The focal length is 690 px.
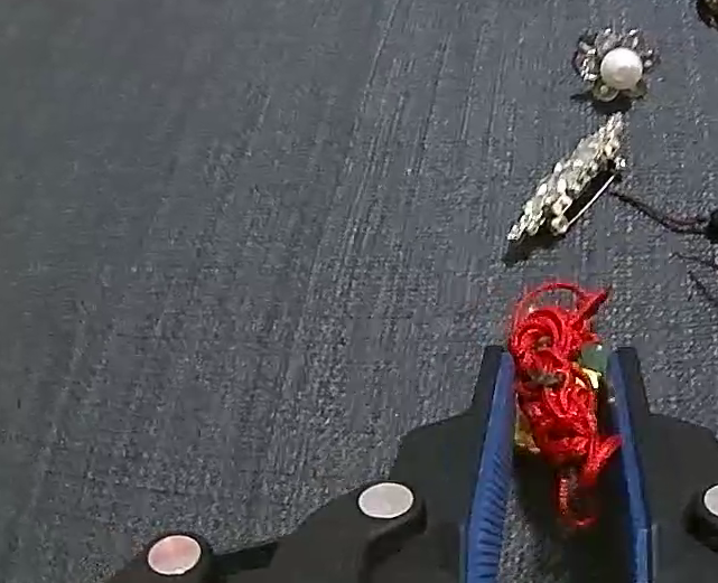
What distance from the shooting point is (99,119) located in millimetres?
208

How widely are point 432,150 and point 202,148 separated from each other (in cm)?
6.7

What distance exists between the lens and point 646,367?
131 mm

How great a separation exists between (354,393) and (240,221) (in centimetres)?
5.6

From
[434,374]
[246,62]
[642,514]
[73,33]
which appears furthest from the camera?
[73,33]

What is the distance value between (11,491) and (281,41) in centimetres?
15.1

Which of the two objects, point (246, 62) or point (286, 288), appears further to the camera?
point (246, 62)

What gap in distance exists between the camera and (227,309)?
0.530ft

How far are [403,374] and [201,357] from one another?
48 mm

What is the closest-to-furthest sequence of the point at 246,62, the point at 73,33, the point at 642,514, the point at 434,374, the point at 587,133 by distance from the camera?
the point at 642,514, the point at 434,374, the point at 587,133, the point at 246,62, the point at 73,33

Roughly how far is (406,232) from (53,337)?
9.7 centimetres

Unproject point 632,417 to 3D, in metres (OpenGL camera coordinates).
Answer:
(0.039, -0.019, -0.094)

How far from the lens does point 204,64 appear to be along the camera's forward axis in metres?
0.209

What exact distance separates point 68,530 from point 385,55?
153 millimetres

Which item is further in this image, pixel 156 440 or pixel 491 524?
pixel 156 440

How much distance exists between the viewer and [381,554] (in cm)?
7.7

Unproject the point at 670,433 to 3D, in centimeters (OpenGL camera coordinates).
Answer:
(4.2, -2.1, -8.9)

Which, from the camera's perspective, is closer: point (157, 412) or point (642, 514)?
point (642, 514)

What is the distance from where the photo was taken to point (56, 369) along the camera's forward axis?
164mm

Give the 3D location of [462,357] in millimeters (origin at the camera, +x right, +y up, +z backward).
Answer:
(21, -14, -143)

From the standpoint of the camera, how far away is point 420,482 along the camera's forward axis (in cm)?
8.9

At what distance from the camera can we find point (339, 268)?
0.160 meters

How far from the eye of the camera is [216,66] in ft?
0.681
